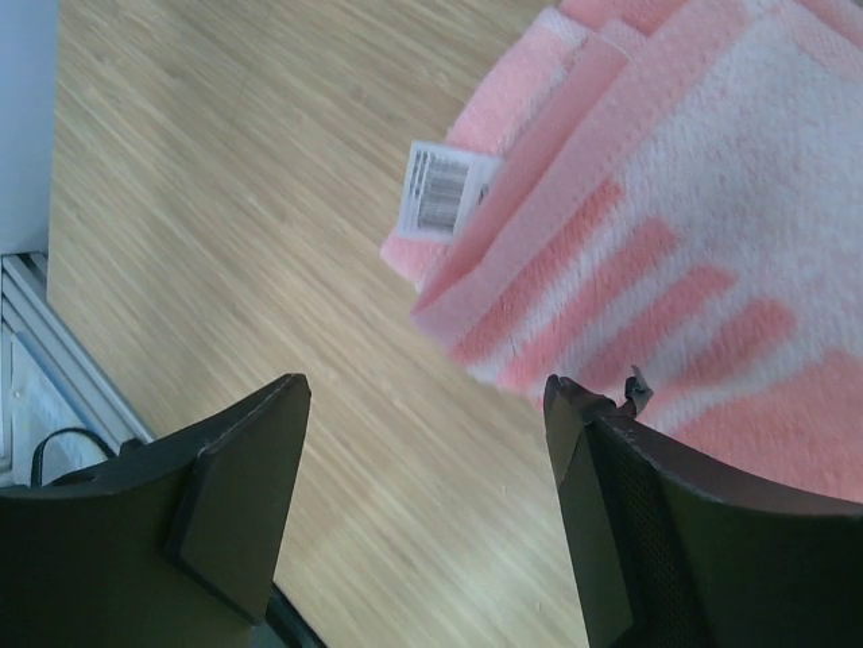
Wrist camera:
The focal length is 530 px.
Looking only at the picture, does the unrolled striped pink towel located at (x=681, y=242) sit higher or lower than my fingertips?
In the picture, the unrolled striped pink towel located at (x=681, y=242) appears higher than the fingertips.
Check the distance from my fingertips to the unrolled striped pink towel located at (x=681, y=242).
Estimated at 7.9 centimetres.
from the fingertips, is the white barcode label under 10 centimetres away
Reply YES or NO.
YES
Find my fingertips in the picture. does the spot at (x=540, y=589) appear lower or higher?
In the picture, the spot at (x=540, y=589) appears lower than the fingertips.
